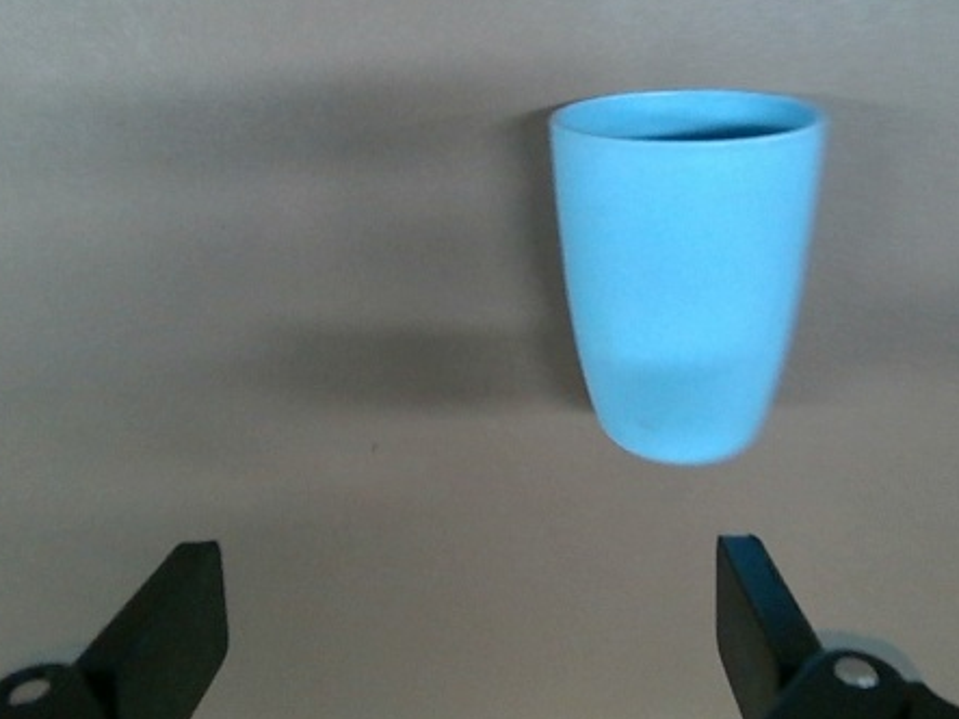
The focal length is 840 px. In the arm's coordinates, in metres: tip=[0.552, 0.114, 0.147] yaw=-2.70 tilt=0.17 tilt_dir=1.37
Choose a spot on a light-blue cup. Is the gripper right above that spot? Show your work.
Light-blue cup: pixel (682, 182)
Going straight down, the gripper lands at: (534, 315)
Error right in the image ~ 0.047 m
Error up in the image ~ 0.059 m
Image right, in the arm's axes = (cos(yaw), sin(yaw)) = (cos(-2.70), sin(-2.70)) = (-0.904, -0.427)
Image up, in the arm's axes = (-sin(yaw), cos(yaw)) = (0.427, -0.904)
Move = error right * image right + error up * image up = 0.047 * (-0.904, -0.427) + 0.059 * (0.427, -0.904) = (-0.017, -0.073) m
Goal = tip + move = (0.552, 0.114) + (-0.017, -0.073) = (0.535, 0.041) m
Length of the move = sqrt((-0.017)**2 + (-0.073)**2) = 0.075 m
Lined up (within 0.02 m)? 0.075 >= 0.02, so no
